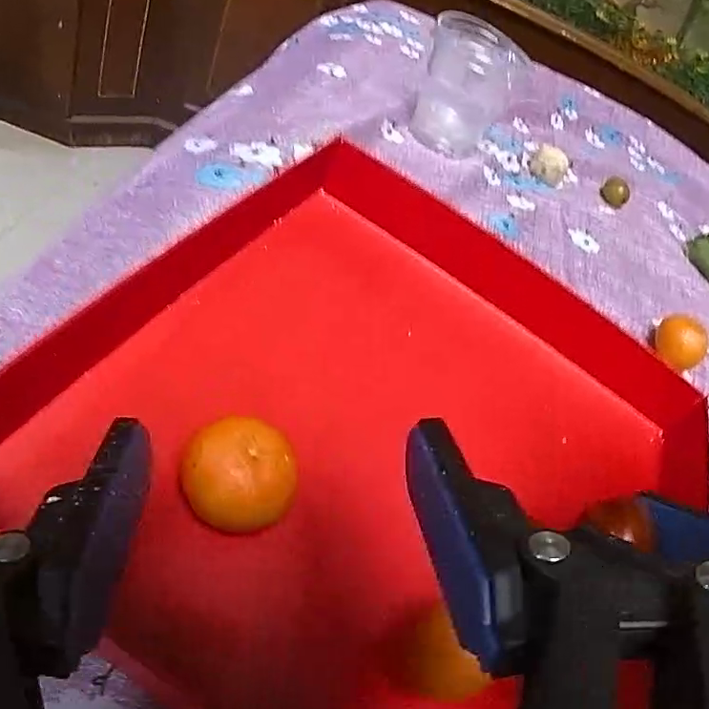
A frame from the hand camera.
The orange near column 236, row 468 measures 3.2 cm across.
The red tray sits 25.0 cm from the camera.
